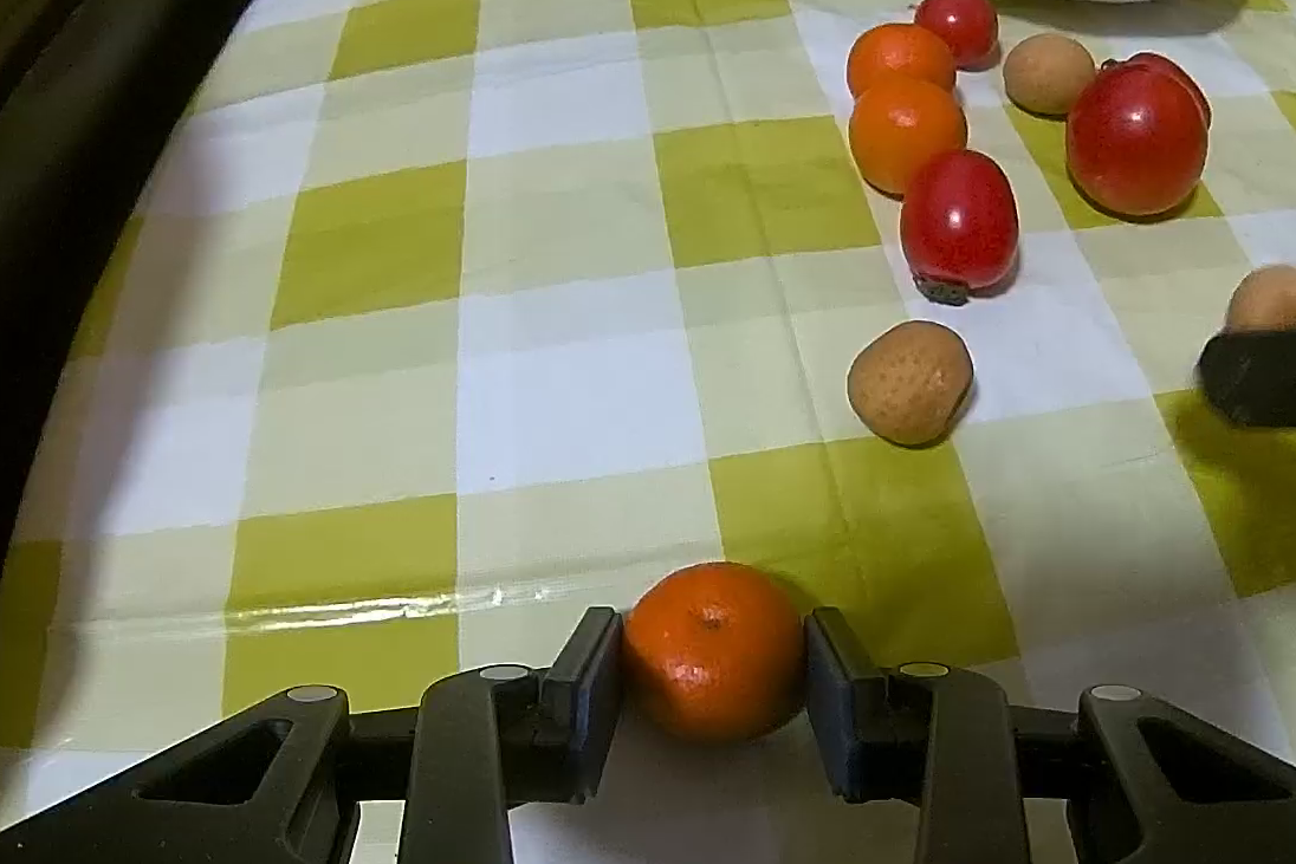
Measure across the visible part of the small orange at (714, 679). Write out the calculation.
Physical span ~ 3.1 cm
Edge pixels: (714, 562), (714, 744)
Span in the image = 744 - 562 = 182 px
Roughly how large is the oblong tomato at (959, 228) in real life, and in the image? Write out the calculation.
Physical span ~ 3.6 cm
Edge pixels: (939, 157), (979, 296)
Span in the image = sqrt((979 - 939)**2 + (296 - 157)**2) = 145 px
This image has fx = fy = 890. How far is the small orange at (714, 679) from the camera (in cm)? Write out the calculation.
Distance from the camera = focal length * physical span / span in the image = 890 * 3.1 / 182 = 15.2 cm
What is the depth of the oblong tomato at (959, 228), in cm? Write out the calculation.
Distance from the camera = focal length * physical span / span in the image = 890 * 3.6 / 145 = 22.1 cm
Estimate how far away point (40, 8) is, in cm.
22.3
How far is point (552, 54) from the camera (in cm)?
28.0
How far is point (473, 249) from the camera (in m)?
0.23
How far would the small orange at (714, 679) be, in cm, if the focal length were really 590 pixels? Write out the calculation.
Distance from the camera = focal length * physical span / span in the image = 590 * 3.1 / 182 = 10.0 cm
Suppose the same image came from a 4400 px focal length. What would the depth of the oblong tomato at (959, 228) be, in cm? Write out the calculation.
Distance from the camera = focal length * physical span / span in the image = 4400 * 3.6 / 145 = 109.2 cm
